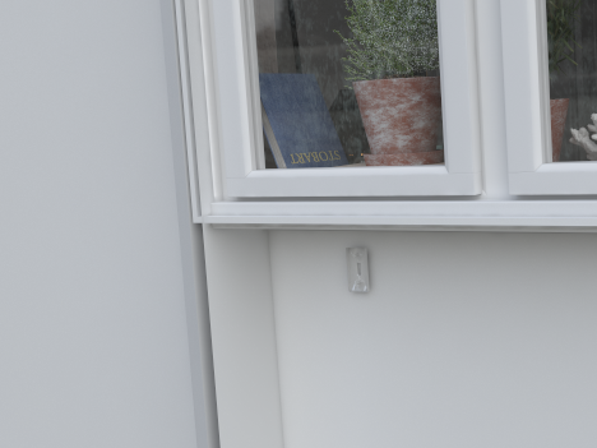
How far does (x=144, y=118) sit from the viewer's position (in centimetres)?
218

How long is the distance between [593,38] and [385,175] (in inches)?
15.0

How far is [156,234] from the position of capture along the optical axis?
7.24ft

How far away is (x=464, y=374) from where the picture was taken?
184 centimetres

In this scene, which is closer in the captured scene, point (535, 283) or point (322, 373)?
point (535, 283)

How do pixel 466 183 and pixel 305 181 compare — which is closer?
pixel 466 183

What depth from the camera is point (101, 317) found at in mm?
2324

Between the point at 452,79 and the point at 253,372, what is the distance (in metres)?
0.68

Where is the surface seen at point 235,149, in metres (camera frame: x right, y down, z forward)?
(-0.10, -0.12, 1.89)

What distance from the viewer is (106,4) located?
7.24 feet

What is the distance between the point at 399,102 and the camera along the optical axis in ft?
5.62

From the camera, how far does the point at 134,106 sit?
7.21ft

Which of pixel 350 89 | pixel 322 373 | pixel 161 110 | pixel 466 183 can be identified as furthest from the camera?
pixel 161 110

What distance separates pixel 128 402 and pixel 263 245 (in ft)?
1.66

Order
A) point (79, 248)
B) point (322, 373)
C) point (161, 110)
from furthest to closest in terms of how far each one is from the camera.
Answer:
point (79, 248) → point (161, 110) → point (322, 373)

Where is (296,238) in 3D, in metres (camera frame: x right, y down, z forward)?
(0.00, 0.02, 2.01)

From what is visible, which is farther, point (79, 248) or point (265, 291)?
point (79, 248)

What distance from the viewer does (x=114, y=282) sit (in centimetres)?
229

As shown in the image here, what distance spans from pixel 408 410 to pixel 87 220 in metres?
0.80

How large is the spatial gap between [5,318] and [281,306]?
750mm

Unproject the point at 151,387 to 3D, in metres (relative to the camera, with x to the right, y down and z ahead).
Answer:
(-0.29, 0.32, 2.27)

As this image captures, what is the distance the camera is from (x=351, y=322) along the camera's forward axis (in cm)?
196

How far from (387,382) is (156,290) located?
0.54 metres
